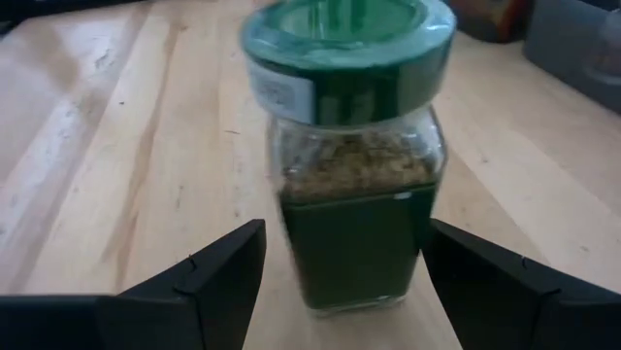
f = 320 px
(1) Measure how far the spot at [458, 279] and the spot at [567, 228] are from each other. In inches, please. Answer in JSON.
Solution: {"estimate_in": 4.2}
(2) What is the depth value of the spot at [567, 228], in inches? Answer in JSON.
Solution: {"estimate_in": 5.9}
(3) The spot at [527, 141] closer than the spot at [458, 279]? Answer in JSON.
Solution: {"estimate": false}
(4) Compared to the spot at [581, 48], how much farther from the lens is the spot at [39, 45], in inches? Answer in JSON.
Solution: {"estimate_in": 7.5}
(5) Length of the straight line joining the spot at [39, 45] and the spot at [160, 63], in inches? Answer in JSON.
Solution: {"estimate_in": 8.3}
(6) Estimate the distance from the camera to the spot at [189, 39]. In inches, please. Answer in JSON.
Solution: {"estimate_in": 14.5}
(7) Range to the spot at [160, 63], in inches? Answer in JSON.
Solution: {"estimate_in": 12.9}
